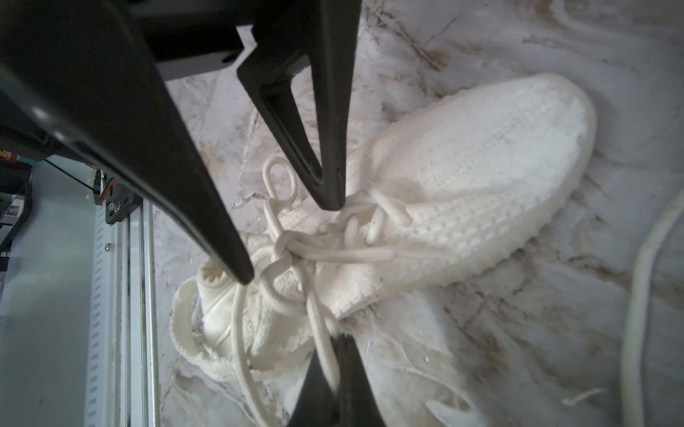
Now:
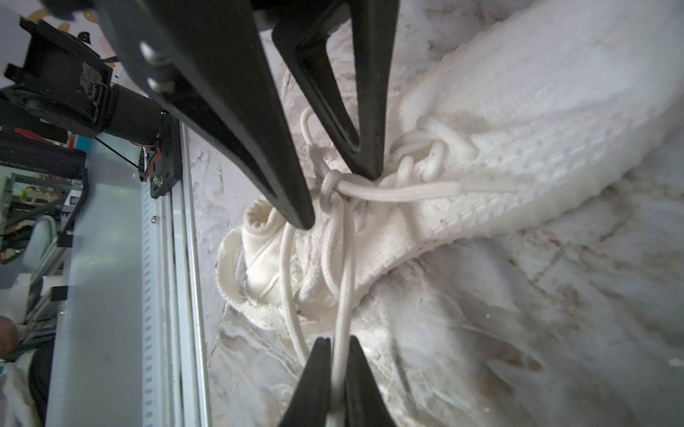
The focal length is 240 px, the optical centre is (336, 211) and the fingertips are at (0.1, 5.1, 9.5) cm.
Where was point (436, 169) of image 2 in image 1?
[377, 234]
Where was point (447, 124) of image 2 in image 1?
[387, 192]
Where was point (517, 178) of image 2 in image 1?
[442, 247]
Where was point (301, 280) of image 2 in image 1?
[253, 335]
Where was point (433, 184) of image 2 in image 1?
[371, 250]
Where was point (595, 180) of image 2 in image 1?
[504, 247]
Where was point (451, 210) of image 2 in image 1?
[389, 269]
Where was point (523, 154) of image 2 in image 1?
[446, 226]
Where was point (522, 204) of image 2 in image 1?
[448, 264]
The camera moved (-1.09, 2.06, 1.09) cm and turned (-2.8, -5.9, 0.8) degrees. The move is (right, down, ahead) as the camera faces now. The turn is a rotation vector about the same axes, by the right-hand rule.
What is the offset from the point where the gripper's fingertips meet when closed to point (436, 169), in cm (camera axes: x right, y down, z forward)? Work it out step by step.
Same point in image 1: (377, 234)
Lens distortion: small
With the camera's turn undone = (377, 234) rotated by (2.8, 5.9, -0.8) degrees = (403, 222)
Shift in y = 222 - 169 = 53 px
Pixels from centre = 222 - 211 = 11 px
Depth = (focal length × move down - pixels from centre × move ahead) / shift = (240 × 2.06 - 11 × 1.09) / 53 = (494.4 - 11.99) / 53 = 482.41 / 53 = 9.1 cm
Right of the camera = (x - centre x) × depth / focal length = (436 - 336) × 9.1 / 240 = 3.8 cm
Down from the camera = (y - centre y) × depth / focal length = (169 - 211) × 9.1 / 240 = -1.6 cm
From the fingertips = (right, down, depth) - fingertips = (3.8, -1.6, 9.1) - (0.1, 5.1, 9.5) = (3.7, -6.7, -0.4) cm
Between the fingers? no
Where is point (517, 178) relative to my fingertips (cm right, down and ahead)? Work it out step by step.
Same point in image 1: (442, 247)
Lens distortion: small
With the camera's turn undone = (442, 247) rotated by (2.8, 5.9, -0.8) degrees = (473, 235)
Shift in y = 235 - 178 = 57 px
Pixels from centre = 235 - 211 = 24 px
Depth = (focal length × move down - pixels from centre × move ahead) / shift = (240 × 2.06 - 24 × 1.09) / 57 = (494.4 - 26.16) / 57 = 468.24 / 57 = 8.2 cm
Right of the camera = (x - centre x) × depth / focal length = (517 - 336) × 8.2 / 240 = 6.2 cm
Down from the camera = (y - centre y) × depth / focal length = (178 - 211) × 8.2 / 240 = -1.1 cm
From the fingertips = (right, down, depth) - fingertips = (6.2, -1.1, 8.2) - (0.1, 5.1, 9.5) = (6.1, -6.2, -1.3) cm
Between the fingers? no
